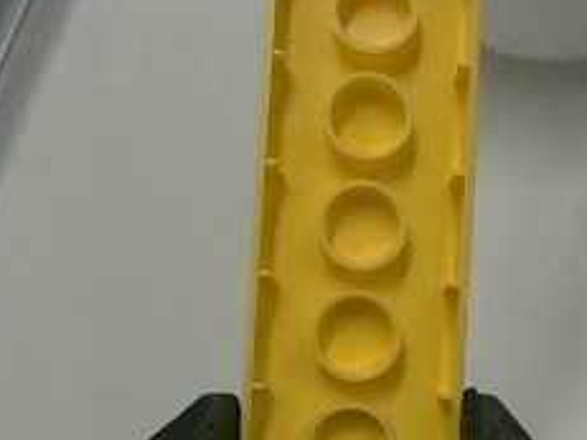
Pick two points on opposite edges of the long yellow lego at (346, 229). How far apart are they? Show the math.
True size ≈ 3.1 cm
Opposite edges: (256, 225), (469, 236)
Size in pixels = √((469 − 256)² + (236 − 225)²) = 213 px
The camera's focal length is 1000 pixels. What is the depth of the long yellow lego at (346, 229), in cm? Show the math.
Depth = focal length × true size / size in pixels = 1000 × 3.1 / 213 = 14.6 cm
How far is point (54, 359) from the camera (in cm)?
44.0
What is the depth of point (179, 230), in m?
0.45
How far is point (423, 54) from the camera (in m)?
0.15
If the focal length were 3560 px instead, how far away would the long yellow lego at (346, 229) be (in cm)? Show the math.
Depth = focal length × true size / size in pixels = 3560 × 3.1 / 213 = 51.8 cm
